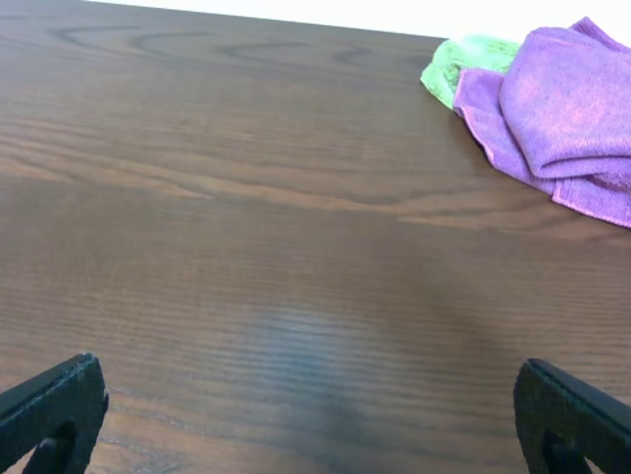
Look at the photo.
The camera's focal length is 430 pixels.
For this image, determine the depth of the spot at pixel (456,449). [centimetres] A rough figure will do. 21
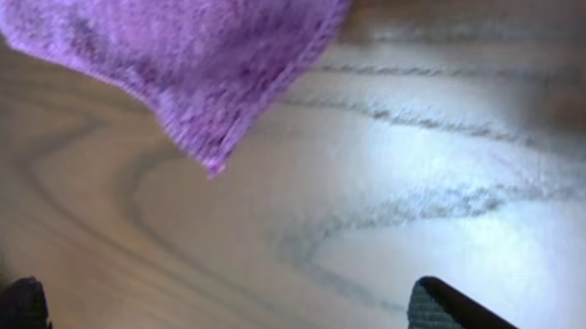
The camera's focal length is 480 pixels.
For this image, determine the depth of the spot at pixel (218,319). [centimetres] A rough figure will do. 21
